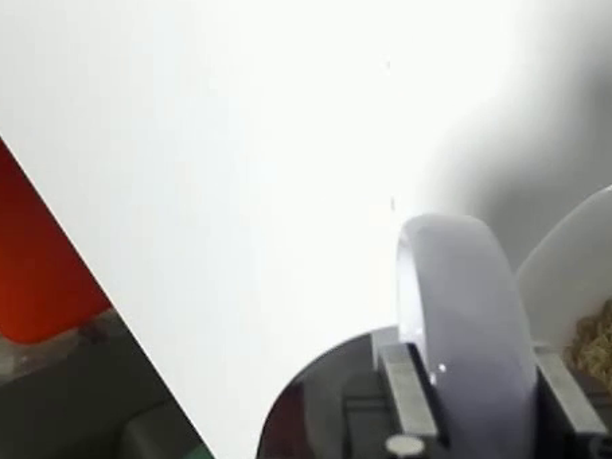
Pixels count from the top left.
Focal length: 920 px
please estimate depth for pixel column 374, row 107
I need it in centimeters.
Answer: Pixel column 374, row 107 sits about 40.4 cm away.
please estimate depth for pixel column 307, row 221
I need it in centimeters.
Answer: 47.0 cm.
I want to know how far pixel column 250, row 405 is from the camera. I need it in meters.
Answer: The camera is 0.577 m from pixel column 250, row 405.
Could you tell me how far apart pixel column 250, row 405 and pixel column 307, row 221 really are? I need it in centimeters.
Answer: About 16.2 cm apart.
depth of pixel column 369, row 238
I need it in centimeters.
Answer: 43.6 cm or so.
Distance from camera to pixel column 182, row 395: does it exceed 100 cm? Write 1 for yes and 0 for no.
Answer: 0
